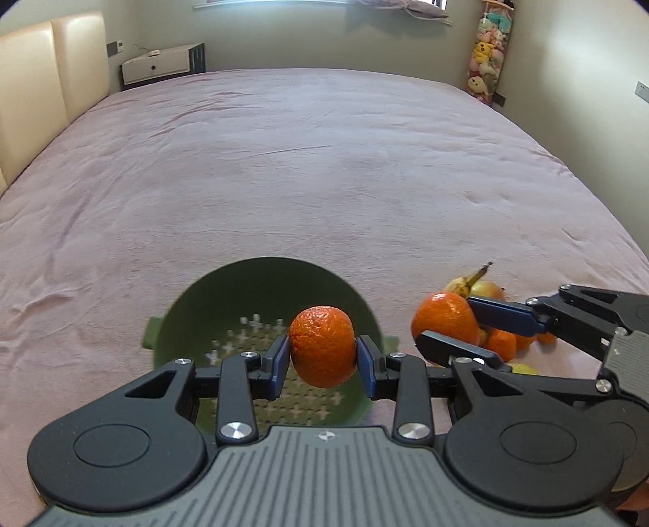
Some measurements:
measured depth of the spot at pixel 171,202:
18.8 inches
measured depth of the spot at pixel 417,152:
26.0 inches
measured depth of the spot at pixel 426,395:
3.0 inches
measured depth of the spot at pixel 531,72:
57.1 inches
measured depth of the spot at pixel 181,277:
14.5 inches
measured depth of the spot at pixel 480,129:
33.9 inches
